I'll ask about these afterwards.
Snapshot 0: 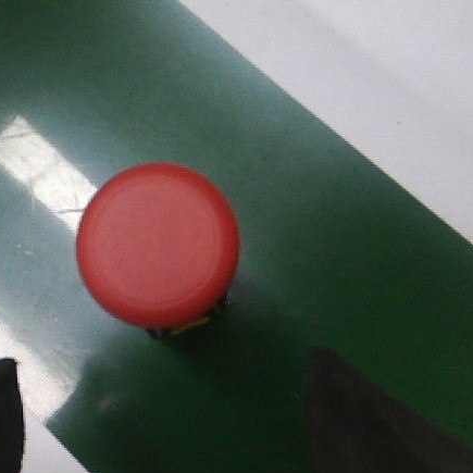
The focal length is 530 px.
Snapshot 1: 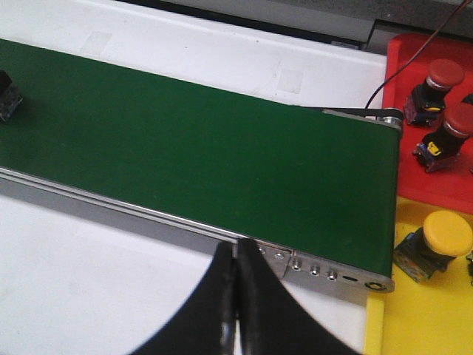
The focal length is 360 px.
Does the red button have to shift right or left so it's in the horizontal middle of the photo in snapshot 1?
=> left
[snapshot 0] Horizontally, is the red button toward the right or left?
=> left
